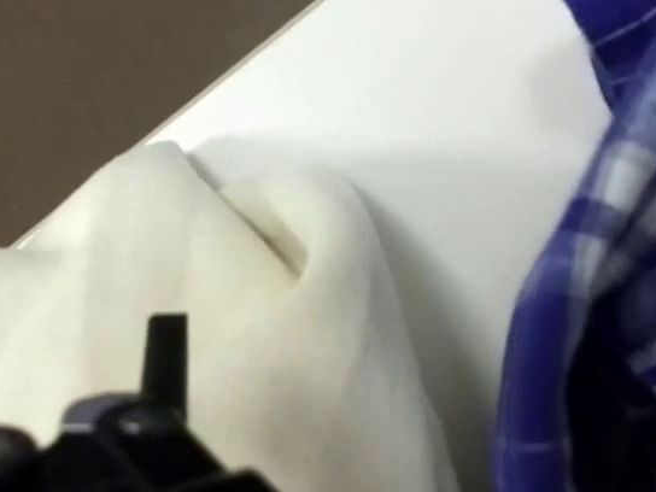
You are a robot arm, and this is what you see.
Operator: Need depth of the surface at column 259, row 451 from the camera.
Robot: The surface at column 259, row 451 sits about 195 millimeters away.
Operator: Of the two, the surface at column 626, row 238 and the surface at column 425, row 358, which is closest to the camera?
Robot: Looks like the surface at column 626, row 238.
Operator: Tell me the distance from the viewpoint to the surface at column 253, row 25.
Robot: That's 1446 millimeters.
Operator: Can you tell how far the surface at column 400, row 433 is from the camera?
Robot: It's 207 millimeters away.
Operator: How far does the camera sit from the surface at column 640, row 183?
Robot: Looks like 148 millimeters.
